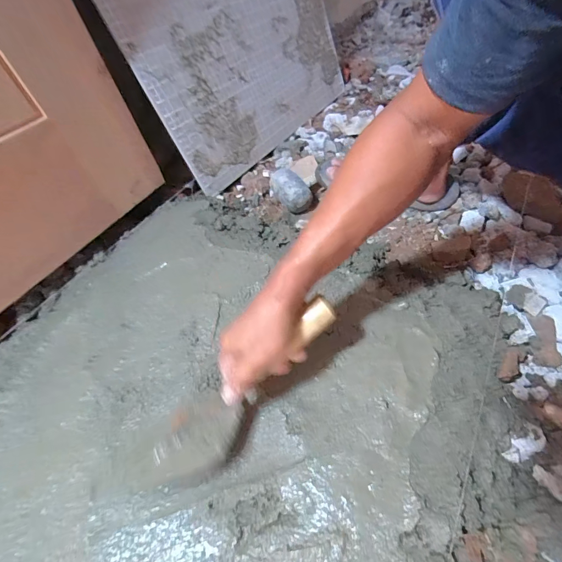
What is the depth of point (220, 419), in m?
0.348
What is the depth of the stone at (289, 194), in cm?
67.0
